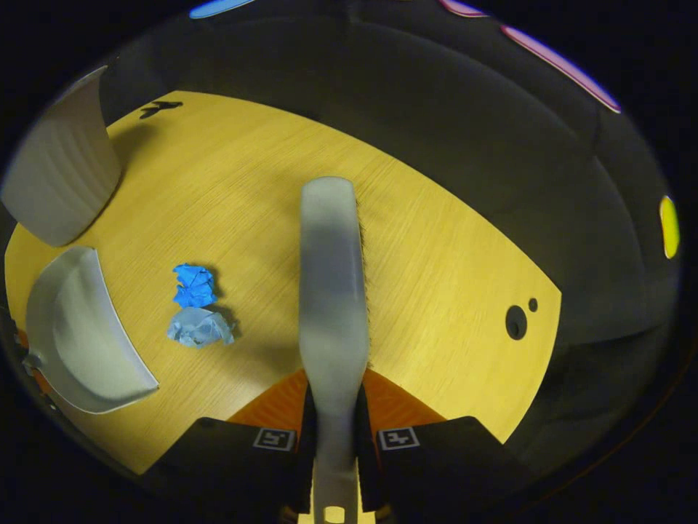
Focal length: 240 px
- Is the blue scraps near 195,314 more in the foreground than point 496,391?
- yep
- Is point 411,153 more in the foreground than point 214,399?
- nope
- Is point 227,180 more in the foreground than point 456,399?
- nope
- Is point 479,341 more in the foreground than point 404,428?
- nope
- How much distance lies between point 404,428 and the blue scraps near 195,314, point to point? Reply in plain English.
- About 166 mm.
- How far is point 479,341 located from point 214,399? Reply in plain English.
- approx 275 mm
